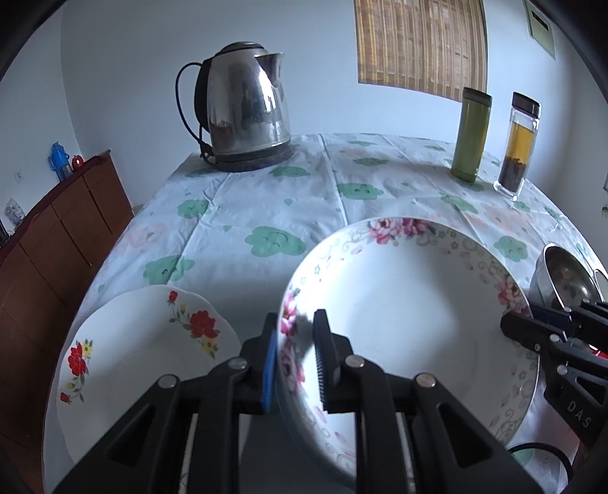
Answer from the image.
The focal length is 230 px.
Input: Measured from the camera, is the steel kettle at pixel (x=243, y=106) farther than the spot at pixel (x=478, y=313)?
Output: Yes.
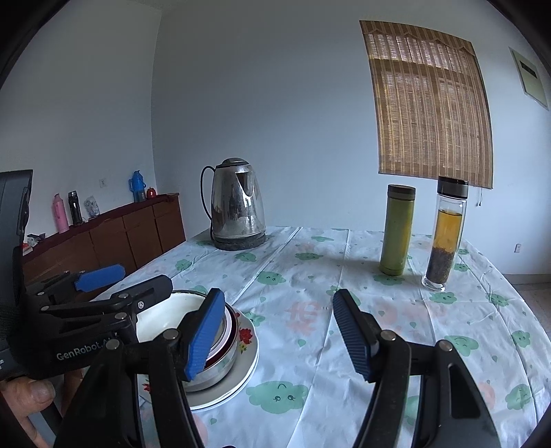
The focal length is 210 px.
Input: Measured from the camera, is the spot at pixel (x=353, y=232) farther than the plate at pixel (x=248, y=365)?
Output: Yes.
